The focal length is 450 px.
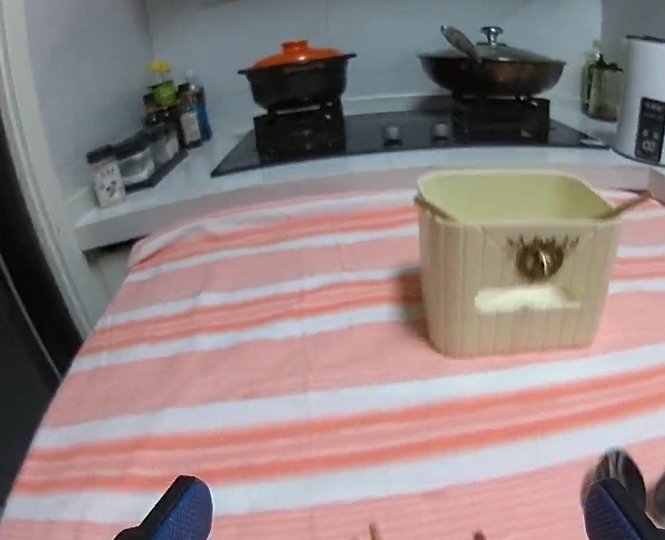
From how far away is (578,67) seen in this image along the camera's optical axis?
1.087 m

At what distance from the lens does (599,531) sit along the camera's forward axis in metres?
0.079

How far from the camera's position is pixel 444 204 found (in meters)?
0.421

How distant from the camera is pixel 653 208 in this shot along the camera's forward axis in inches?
23.36

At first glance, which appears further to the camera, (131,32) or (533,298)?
(131,32)

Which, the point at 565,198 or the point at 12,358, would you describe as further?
the point at 12,358

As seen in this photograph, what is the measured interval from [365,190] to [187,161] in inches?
19.10

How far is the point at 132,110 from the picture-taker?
3.169ft

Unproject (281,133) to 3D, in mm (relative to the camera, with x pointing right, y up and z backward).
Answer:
(-109, 282, -893)

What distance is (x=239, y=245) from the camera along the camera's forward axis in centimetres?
61.8

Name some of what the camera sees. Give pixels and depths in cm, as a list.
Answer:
- striped pink-and-white cloth (281, 380): 37.1 cm

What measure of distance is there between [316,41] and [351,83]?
0.154 meters

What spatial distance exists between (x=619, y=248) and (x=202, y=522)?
0.577 m

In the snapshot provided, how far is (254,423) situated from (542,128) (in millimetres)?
836

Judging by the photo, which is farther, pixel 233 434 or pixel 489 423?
pixel 233 434

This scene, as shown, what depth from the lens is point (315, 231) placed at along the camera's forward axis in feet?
2.048

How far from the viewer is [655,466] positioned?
0.231 metres

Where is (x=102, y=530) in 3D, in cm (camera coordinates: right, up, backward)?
(-17.6, -17.6, -25.5)
